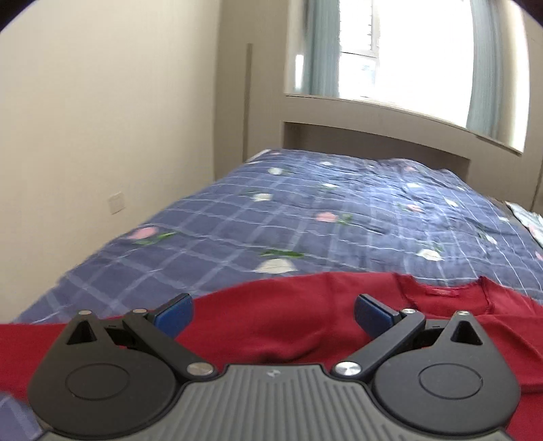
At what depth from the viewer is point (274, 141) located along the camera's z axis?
68.00 inches

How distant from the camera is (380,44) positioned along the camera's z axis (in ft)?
5.360

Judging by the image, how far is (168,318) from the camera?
106mm

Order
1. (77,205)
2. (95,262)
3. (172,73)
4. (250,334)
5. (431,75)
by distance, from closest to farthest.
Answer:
1. (250,334)
2. (95,262)
3. (77,205)
4. (172,73)
5. (431,75)

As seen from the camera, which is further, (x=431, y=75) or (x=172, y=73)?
(x=431, y=75)

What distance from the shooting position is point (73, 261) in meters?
0.882

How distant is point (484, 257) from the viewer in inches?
14.80

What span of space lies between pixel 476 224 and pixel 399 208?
0.778ft

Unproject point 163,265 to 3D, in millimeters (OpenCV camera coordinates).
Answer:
(-155, 43, 328)

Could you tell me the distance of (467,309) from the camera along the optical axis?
25.9 centimetres

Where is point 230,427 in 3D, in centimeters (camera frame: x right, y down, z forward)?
(-0.9, 3.9, 4.0)

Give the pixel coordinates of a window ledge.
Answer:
(407, 115)

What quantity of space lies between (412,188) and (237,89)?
145.0 cm

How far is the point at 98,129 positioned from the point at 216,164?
3.692 ft

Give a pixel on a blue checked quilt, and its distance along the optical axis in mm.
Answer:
[305,210], 536 mm

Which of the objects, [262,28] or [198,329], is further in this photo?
[262,28]

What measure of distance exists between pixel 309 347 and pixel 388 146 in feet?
5.799

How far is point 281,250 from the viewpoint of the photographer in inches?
15.27

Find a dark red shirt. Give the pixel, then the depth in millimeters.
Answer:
[305, 322], 236 millimeters

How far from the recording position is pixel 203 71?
1.460 metres
